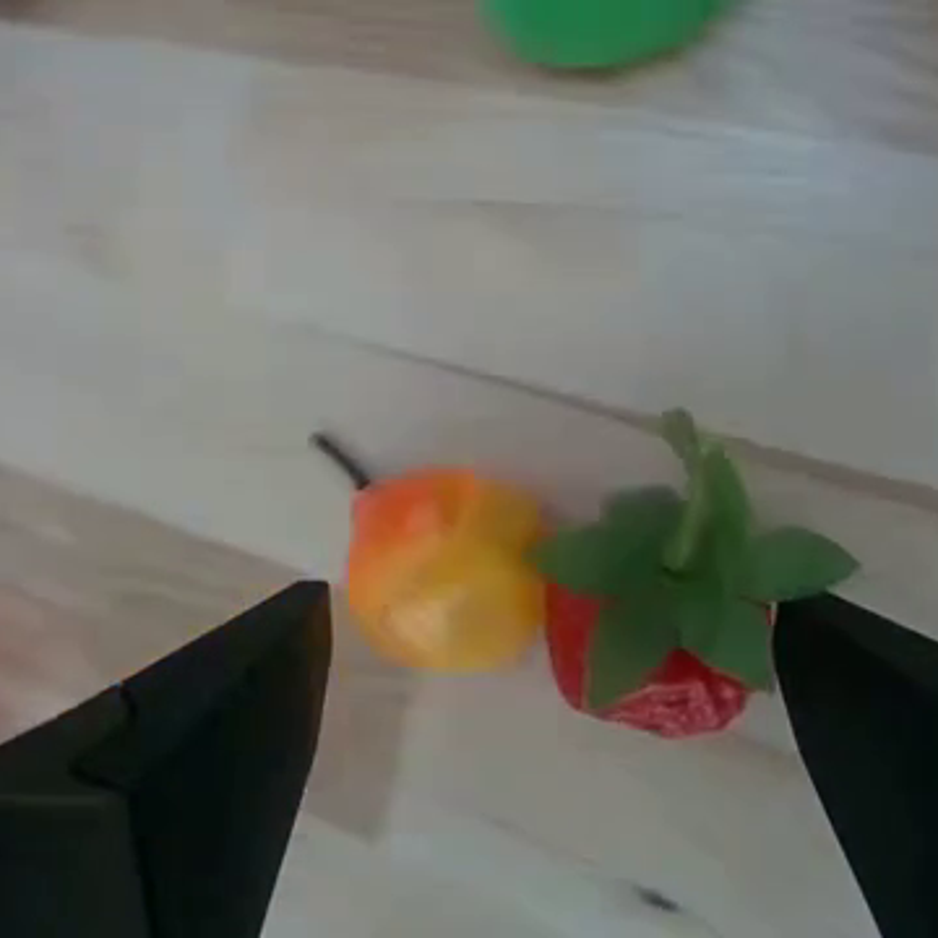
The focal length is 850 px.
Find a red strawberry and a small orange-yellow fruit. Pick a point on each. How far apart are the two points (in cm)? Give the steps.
Red strawberry: pixel (665, 639), depth ≈ 11.6 cm
Small orange-yellow fruit: pixel (444, 566), depth ≈ 12.4 cm
Difference across the image ≈ 3.2 cm
Depth difference = 12.4 − 11.6 = 0.8 cm
Straight-line distance = √(difference across the image² + depth difference²) = √(3.2² + 0.8²) = 3.3 cm
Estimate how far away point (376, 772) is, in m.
0.156
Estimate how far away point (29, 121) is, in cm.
16.6
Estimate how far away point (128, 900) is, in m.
0.058
